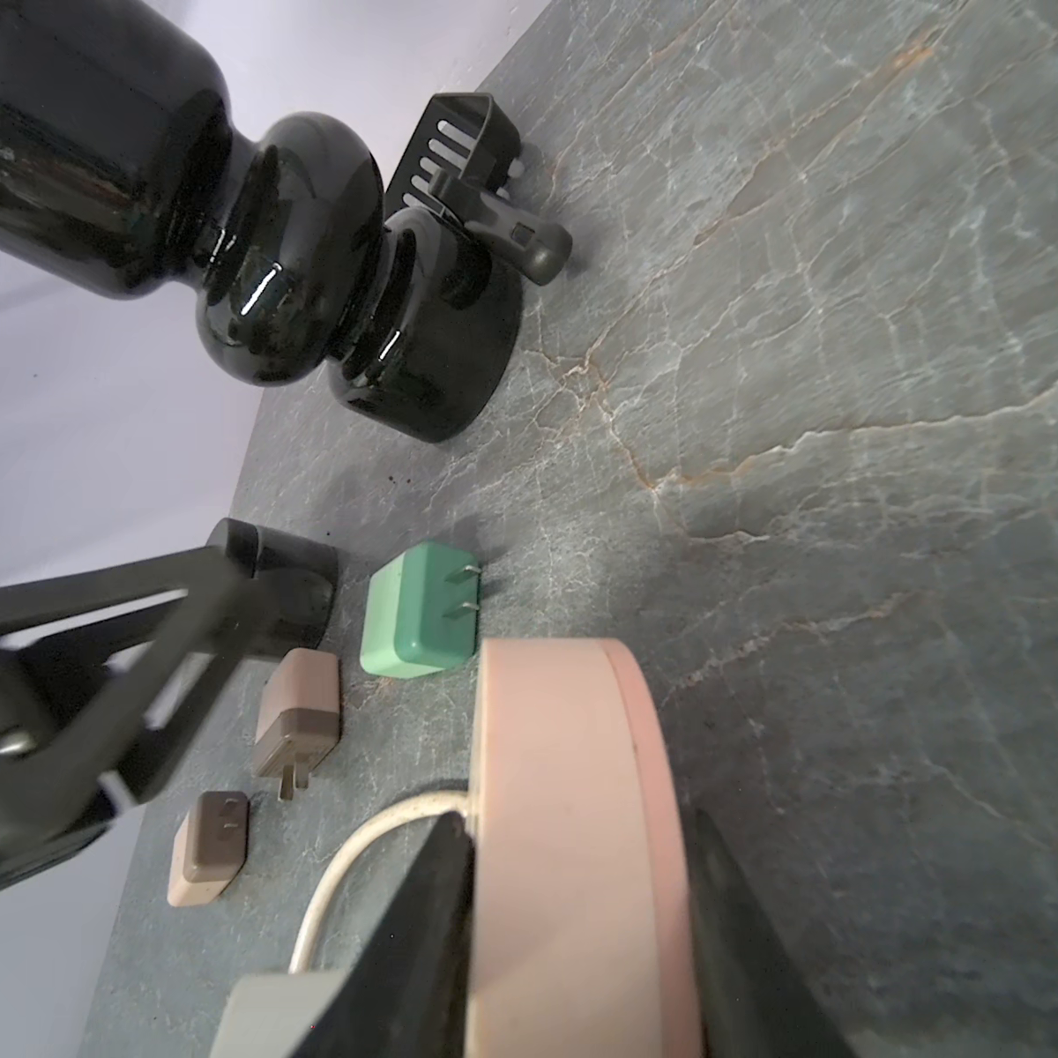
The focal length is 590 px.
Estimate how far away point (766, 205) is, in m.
0.178
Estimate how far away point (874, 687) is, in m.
0.120
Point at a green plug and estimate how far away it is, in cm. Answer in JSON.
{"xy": [423, 592], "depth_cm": 21.5}
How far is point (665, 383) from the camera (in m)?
0.188
